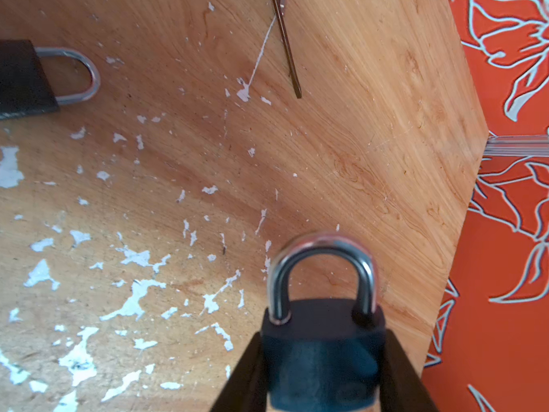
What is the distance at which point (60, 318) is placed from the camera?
184 millimetres

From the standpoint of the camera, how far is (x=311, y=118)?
265 mm

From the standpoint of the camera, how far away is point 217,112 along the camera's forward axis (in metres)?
0.214

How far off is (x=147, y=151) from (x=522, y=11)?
0.571 meters

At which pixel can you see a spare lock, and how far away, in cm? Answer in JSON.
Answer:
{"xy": [5, 77], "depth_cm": 14.7}

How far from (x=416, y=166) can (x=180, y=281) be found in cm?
35.6

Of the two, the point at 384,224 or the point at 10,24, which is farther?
the point at 384,224

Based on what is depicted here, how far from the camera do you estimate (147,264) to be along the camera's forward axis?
20.5cm

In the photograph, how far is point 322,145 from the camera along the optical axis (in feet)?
0.914

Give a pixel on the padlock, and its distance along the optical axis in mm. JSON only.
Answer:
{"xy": [322, 360], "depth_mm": 79}

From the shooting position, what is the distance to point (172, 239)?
211mm

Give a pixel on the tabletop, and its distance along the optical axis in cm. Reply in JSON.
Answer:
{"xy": [345, 124], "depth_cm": 29.3}

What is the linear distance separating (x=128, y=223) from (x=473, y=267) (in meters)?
0.674

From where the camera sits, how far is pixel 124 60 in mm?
179

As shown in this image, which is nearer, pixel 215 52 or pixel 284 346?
pixel 284 346

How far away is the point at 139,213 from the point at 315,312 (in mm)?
150

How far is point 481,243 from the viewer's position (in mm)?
572

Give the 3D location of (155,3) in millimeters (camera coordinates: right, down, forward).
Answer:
(-74, -121, 182)

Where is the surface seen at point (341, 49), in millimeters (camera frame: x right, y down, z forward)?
(73, -156, 274)

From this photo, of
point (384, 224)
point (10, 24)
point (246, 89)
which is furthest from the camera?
point (384, 224)
